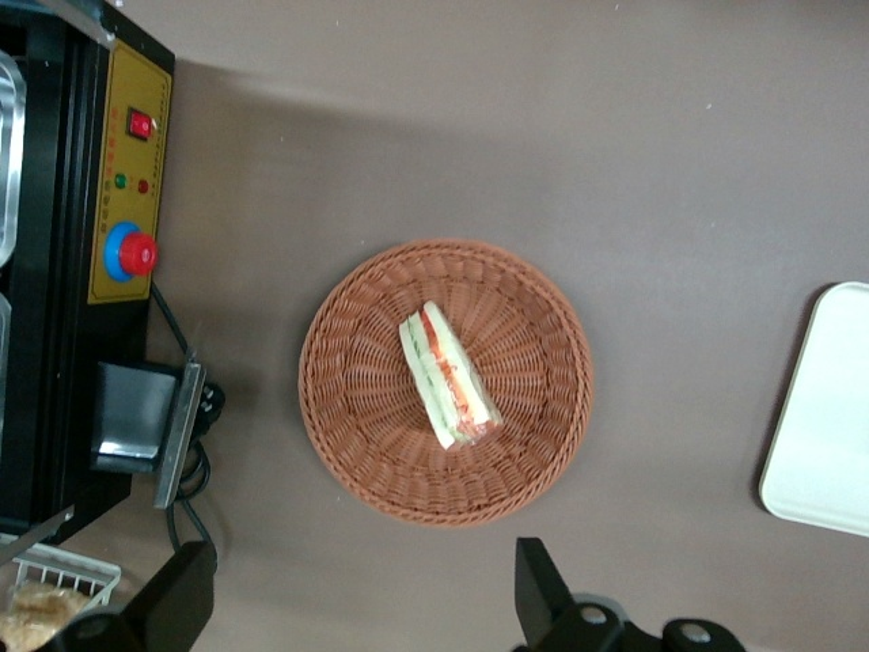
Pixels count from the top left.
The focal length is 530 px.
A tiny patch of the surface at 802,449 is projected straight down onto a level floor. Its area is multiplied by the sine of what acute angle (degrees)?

About 90 degrees

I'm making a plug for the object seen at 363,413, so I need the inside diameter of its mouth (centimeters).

About 27.6 centimetres

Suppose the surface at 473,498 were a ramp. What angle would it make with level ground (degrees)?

About 55 degrees

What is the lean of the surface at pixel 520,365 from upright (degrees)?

About 88 degrees

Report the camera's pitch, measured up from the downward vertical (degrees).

About 6 degrees

